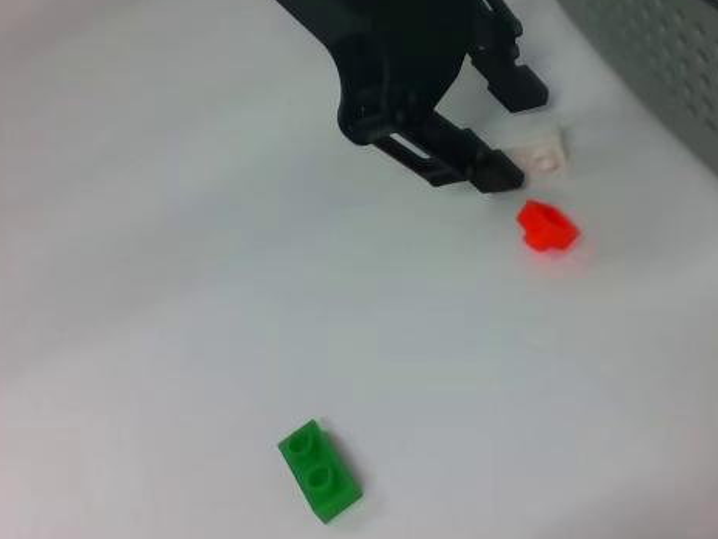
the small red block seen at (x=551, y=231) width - 2.1 centimeters.
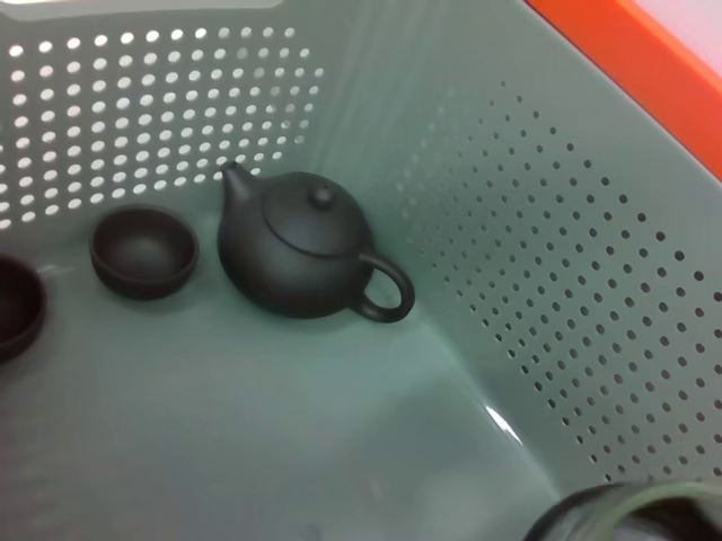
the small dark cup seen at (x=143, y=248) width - 4.8 centimeters.
